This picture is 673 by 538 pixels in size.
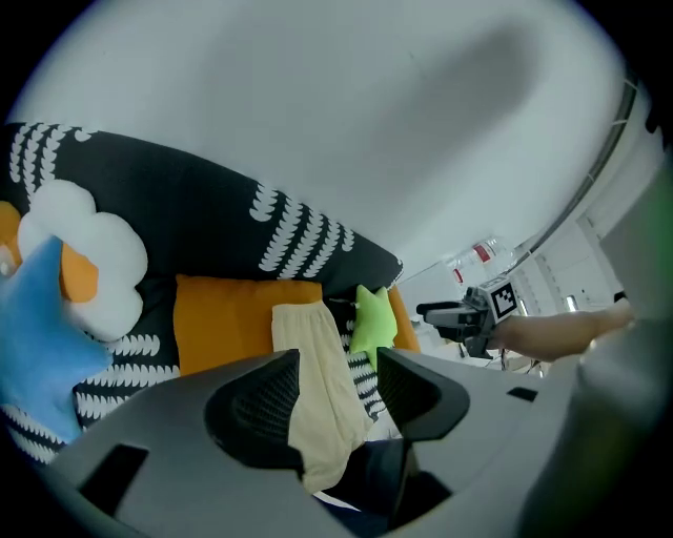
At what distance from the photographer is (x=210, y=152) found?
0.665ft

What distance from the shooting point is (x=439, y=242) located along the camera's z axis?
2.467ft

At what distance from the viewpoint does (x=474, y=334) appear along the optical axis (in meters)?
0.23

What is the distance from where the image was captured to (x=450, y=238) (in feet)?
2.44

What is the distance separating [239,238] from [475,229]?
1118 millimetres

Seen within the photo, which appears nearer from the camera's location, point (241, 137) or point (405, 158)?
point (241, 137)

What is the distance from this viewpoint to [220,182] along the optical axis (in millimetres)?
225

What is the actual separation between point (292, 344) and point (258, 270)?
0.20m

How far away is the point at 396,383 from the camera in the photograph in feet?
0.23

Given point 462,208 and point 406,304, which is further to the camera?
point 406,304

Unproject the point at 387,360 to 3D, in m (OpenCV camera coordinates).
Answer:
(0.028, 0.051, 0.080)

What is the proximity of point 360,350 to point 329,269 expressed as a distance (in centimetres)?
33.2

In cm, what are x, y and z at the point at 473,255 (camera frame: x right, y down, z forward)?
(97.8, -10.5, 93.1)

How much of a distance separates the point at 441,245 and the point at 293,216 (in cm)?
81.5

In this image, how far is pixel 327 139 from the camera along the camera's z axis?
0.827 feet

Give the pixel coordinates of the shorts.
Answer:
(307, 334)

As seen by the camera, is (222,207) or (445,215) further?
(445,215)

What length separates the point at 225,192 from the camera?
0.24 m
